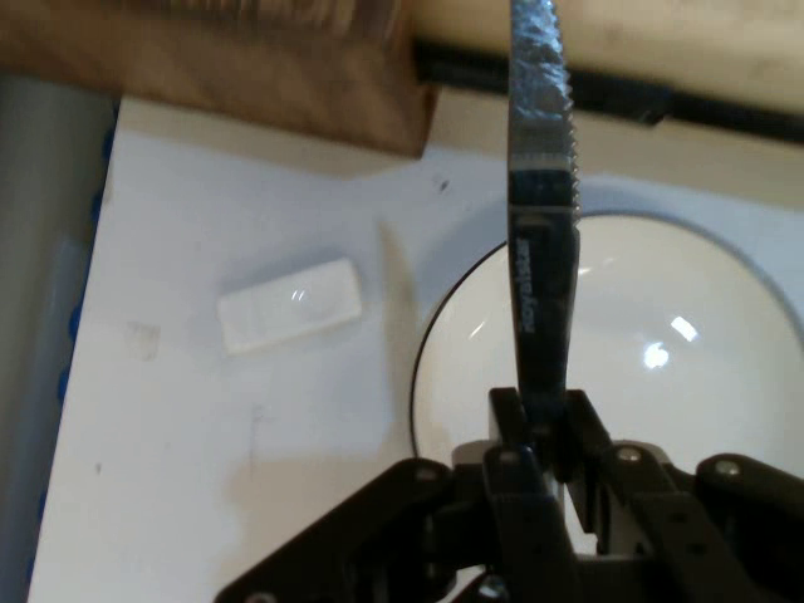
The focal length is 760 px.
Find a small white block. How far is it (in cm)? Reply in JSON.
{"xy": [289, 307], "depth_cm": 38.5}
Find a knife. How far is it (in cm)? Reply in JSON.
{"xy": [543, 225], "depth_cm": 15.4}
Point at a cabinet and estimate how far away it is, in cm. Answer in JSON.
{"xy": [226, 63], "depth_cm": 31.7}
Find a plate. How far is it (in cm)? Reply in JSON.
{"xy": [655, 363], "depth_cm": 37.1}
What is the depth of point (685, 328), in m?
0.367
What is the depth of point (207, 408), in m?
0.400
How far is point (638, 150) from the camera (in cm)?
38.3
